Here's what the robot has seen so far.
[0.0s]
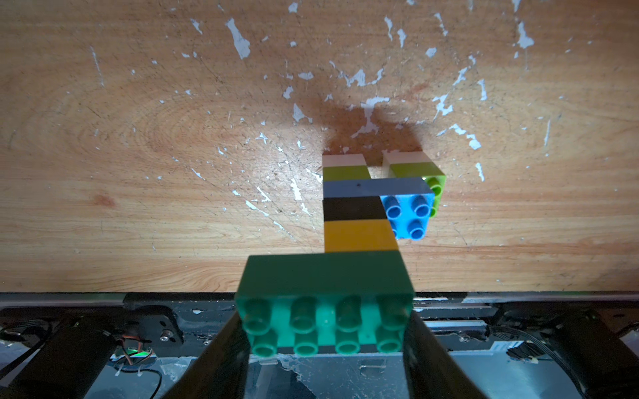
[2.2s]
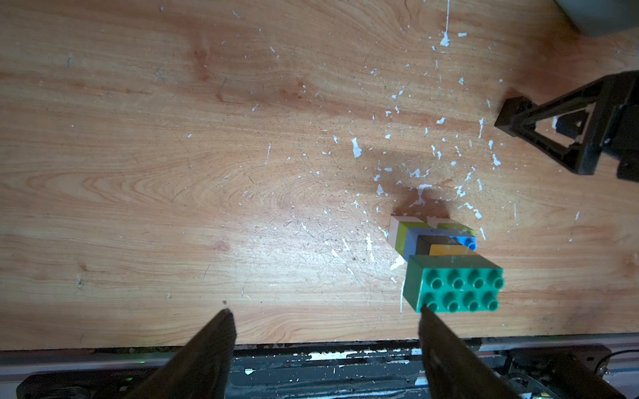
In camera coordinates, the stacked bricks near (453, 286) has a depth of 14.9 centimeters.
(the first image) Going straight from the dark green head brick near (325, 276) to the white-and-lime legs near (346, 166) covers 8.6 centimeters.
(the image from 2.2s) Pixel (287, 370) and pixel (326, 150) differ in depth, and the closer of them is pixel (326, 150).
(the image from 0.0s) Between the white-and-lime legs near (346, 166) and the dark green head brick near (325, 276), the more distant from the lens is the white-and-lime legs.
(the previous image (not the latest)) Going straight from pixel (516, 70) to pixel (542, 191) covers 10.9 centimeters.
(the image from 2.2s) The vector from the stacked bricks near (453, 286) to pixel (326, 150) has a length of 15.8 centimeters.
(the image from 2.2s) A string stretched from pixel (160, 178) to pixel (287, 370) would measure 26.0 centimeters.
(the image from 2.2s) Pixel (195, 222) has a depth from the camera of 23.1 centimeters.
